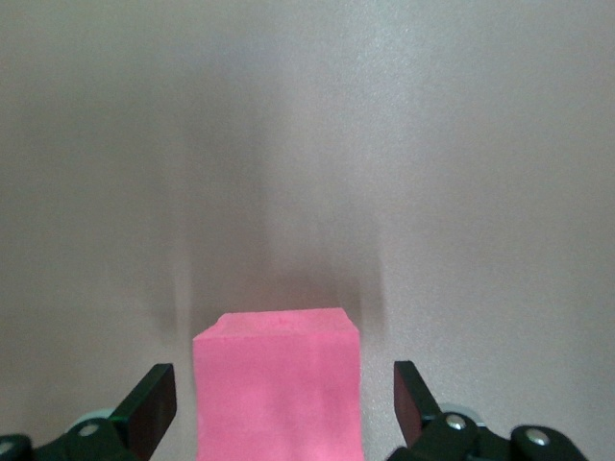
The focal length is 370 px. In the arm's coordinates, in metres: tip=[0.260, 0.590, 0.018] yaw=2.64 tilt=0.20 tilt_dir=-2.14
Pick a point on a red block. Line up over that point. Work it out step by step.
Red block: at (276, 383)
Where the gripper would land: (285, 367)
Gap right in the image ≈ -0.002 m
Gap up in the image ≈ 0.005 m, ignoring height (the point only appears below the landing spot because of the viewpoint)
Image right, in the arm's axes = (cos(yaw), sin(yaw)) = (cos(2.64), sin(2.64)) = (-0.877, 0.481)
Image up, in the arm's axes = (-sin(yaw), cos(yaw)) = (-0.481, -0.877)
Move = gap right × image right + gap up × image up = -0.002 × (-0.877, 0.481) + 0.005 × (-0.481, -0.877) = (-0.001, -0.005) m
New position = tip + move = (0.260, 0.590) + (-0.001, -0.005) = (0.259, 0.585) m
Length of the move = √((-0.001)² + (-0.005)²) = 0.005 m
Lined up to begin with (within 0.02 m)? 0.005 < 0.02, so yes
